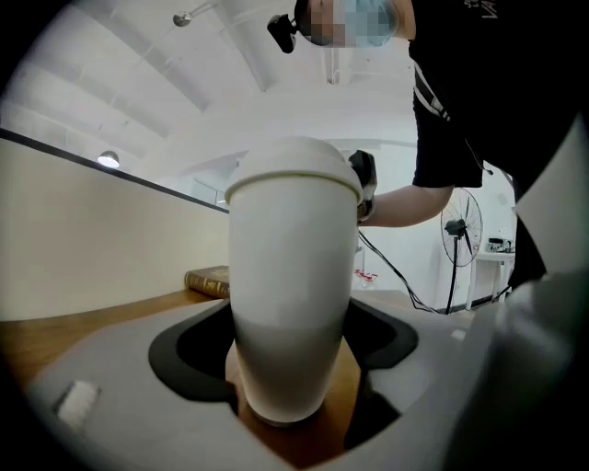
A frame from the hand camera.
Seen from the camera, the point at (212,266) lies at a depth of 43.4 centimeters.
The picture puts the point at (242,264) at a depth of 6.2 centimeters.
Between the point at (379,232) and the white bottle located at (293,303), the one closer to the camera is the white bottle located at (293,303).
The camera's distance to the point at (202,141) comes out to 203.1 centimeters.
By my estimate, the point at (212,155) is 192.5 centimeters from the camera.
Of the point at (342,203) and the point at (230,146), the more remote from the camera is the point at (230,146).
